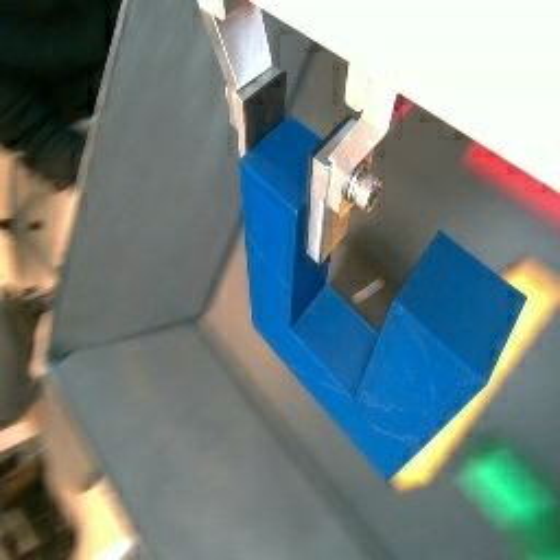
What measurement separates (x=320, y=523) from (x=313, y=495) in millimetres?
26

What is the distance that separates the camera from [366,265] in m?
0.410

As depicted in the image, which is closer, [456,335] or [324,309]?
[456,335]

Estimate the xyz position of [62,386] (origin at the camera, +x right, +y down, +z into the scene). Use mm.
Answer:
(-317, 120, 508)

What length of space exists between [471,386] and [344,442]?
37.3 cm

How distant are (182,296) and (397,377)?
442 millimetres

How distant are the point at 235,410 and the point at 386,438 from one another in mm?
362

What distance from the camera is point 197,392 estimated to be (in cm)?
50.5

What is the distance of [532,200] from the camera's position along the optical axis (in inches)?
12.98

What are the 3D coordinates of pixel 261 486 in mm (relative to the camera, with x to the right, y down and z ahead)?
(-17, 207, 453)

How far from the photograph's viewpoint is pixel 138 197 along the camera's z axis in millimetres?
455

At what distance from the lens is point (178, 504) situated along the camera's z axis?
0.445 meters

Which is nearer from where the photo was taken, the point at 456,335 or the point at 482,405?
the point at 456,335

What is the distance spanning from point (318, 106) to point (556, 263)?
0.286 meters

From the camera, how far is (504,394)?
35.2 centimetres

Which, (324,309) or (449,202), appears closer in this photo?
(324,309)

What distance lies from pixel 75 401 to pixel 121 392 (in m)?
0.067

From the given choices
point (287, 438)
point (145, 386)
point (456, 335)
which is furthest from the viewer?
point (145, 386)

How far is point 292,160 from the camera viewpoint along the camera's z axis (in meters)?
0.135

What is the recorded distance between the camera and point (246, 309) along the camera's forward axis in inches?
20.14

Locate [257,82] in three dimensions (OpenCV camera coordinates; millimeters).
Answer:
(-6, -56, 128)

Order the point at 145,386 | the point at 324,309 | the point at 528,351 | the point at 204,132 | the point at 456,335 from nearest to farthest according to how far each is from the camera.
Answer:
the point at 456,335 < the point at 324,309 < the point at 528,351 < the point at 204,132 < the point at 145,386

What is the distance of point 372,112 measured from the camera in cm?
10.4
